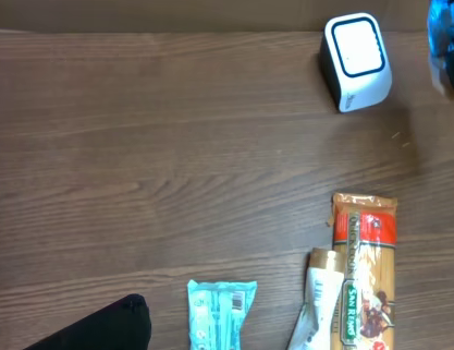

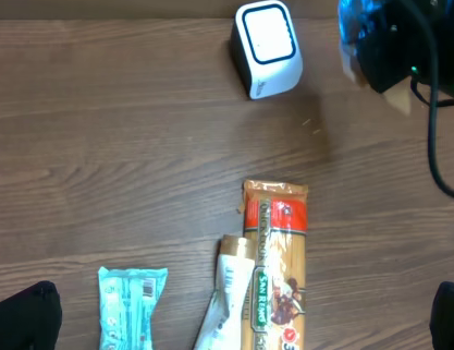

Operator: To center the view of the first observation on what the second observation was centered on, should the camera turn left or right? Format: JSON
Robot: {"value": "right"}
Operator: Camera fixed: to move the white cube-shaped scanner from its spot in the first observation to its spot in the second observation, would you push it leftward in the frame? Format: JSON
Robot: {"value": "yes"}
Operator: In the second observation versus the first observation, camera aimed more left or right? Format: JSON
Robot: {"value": "right"}
